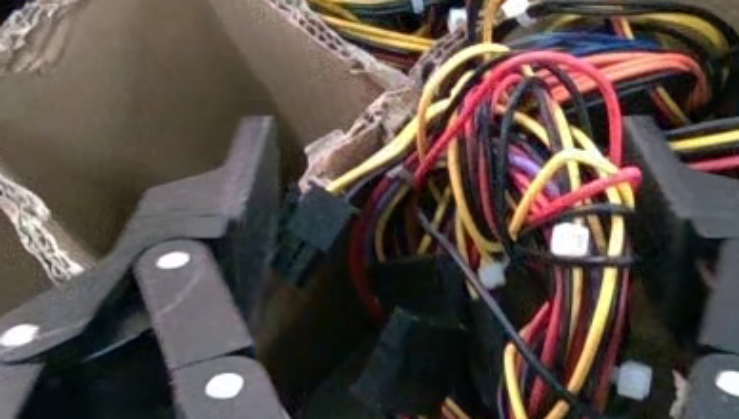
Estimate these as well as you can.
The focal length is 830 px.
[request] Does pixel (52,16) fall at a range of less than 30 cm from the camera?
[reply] yes
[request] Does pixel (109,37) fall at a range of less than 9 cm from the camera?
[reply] no
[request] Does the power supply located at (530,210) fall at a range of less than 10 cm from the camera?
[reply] no
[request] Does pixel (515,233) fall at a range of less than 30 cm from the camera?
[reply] yes
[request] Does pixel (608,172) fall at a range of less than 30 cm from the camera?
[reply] yes
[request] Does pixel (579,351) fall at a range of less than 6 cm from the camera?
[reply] no
